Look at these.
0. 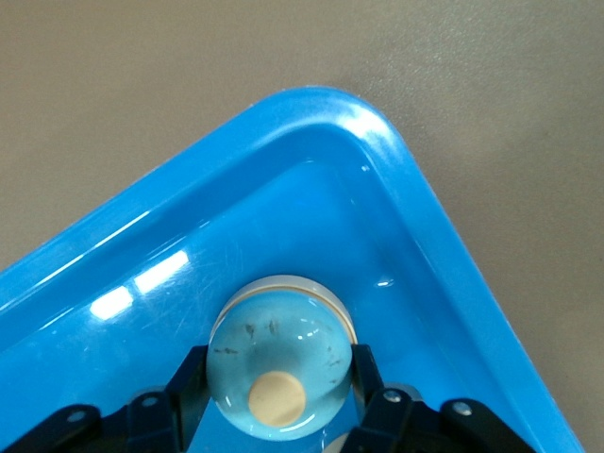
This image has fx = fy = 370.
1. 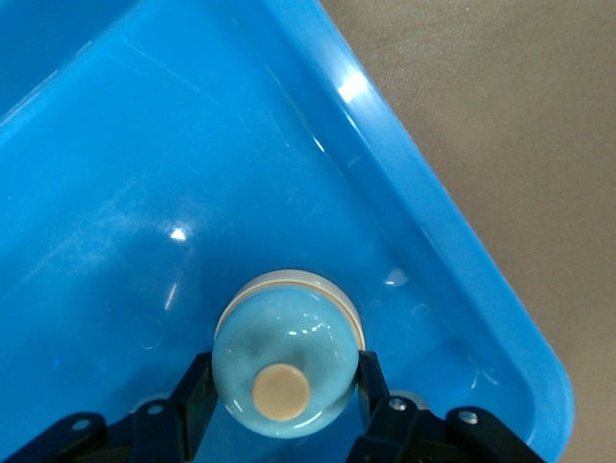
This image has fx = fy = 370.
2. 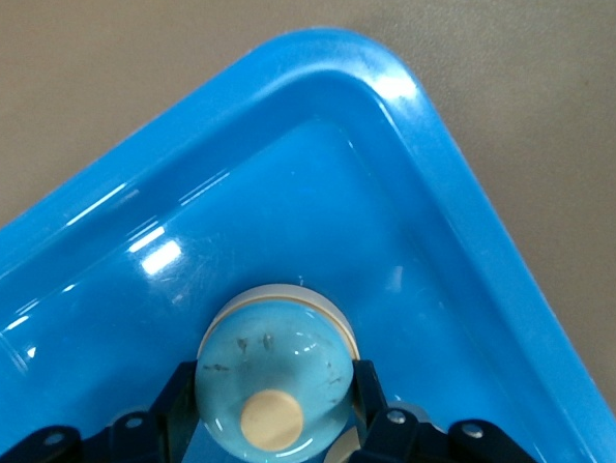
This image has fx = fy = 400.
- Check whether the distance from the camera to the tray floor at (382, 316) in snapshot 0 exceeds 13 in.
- No.
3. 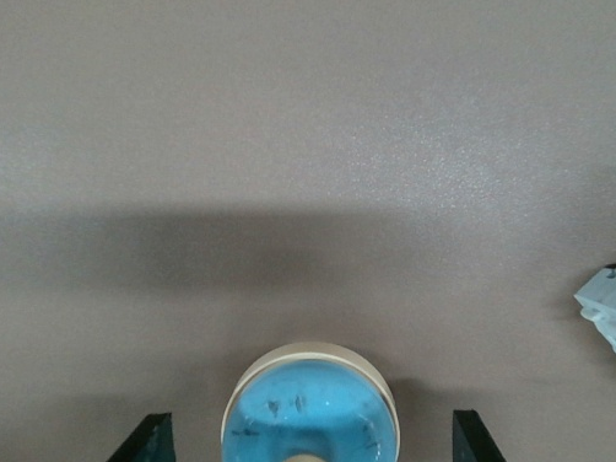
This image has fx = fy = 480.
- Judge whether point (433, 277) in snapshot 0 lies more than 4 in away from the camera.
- Yes.
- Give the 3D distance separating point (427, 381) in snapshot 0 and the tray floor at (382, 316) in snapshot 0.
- Roughly 1.5 in.
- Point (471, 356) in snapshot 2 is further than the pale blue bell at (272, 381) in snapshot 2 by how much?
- Roughly 1.4 in.
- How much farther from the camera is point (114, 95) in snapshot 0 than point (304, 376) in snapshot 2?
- 1.1 in.
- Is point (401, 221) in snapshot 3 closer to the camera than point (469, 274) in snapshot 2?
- No.
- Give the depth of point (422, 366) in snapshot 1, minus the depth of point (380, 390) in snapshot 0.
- 2.0 in.
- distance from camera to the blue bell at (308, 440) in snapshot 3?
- Roughly 5.5 in.
